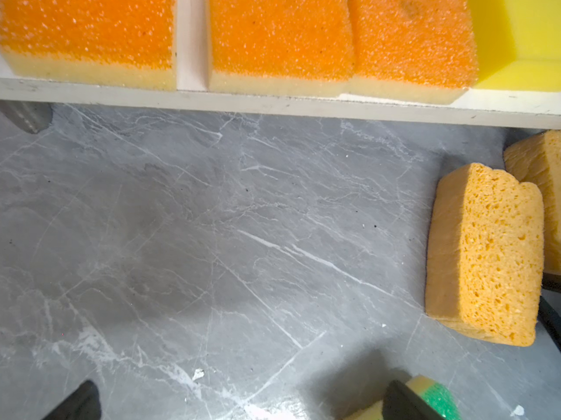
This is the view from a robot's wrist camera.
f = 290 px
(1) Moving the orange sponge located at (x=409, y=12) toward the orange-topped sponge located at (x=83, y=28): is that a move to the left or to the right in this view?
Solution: left
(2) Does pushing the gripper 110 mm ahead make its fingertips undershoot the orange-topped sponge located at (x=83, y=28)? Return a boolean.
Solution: false
